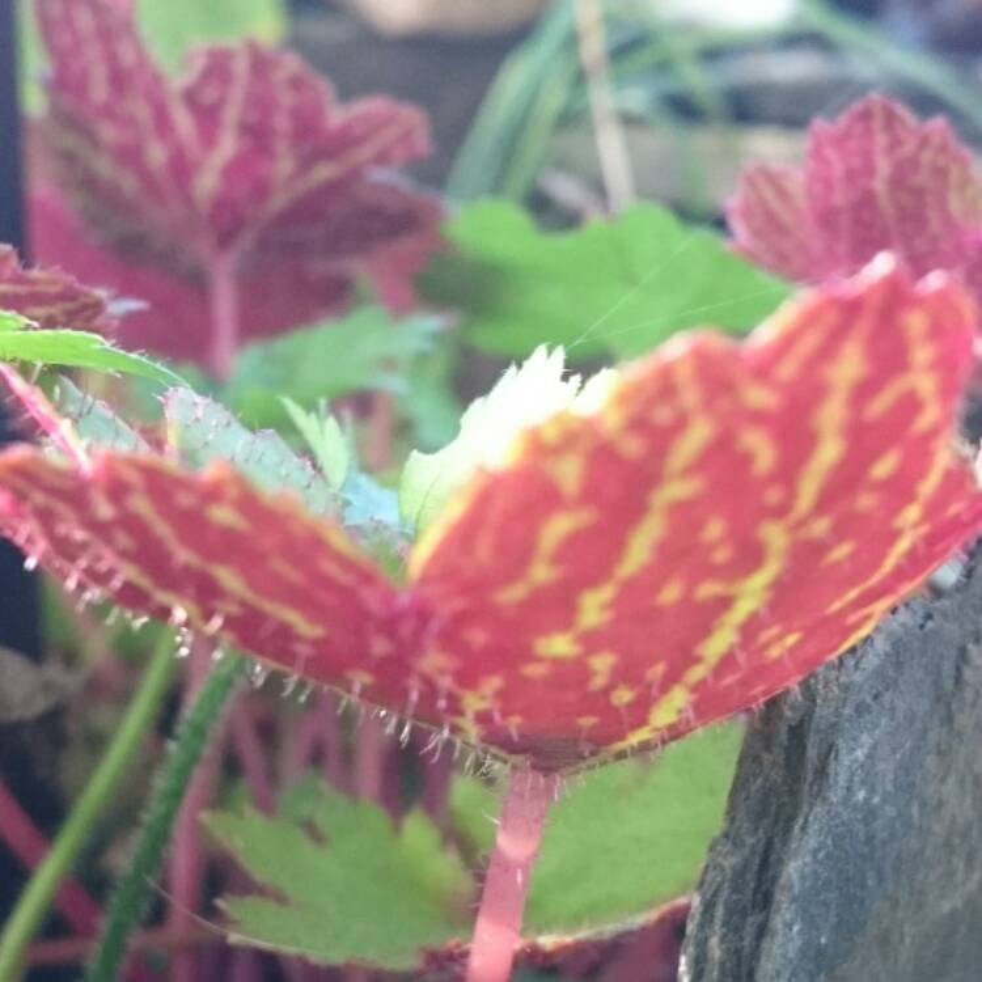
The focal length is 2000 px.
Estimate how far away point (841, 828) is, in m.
0.17
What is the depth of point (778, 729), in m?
0.17
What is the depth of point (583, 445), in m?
0.14
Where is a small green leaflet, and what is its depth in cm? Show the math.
Pixel: (593, 282)
Edge pixels: (426, 276), (790, 290)
Apparent span = sqrt((790 - 426)^2 + (290 - 276)^2) = 364 px
Actual span ≈ 4.8 cm
Distance = focal length * actual span / apparent span = 2000 * 4.8 / 364 = 26.4 cm
